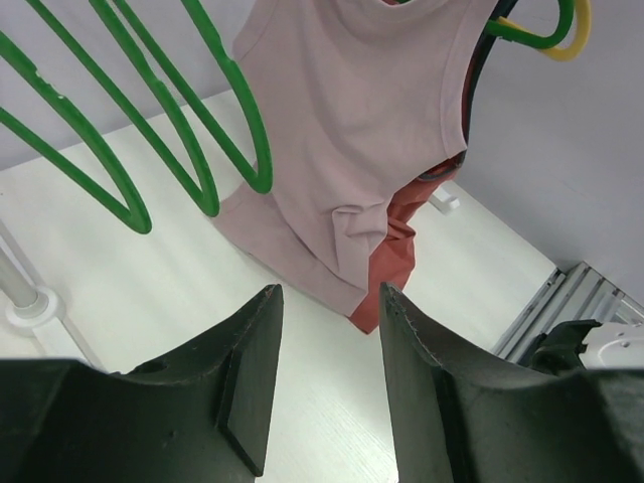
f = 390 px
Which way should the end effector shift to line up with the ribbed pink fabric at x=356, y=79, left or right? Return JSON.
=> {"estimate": "right"}
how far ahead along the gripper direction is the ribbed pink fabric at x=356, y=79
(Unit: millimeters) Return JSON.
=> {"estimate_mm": 357}
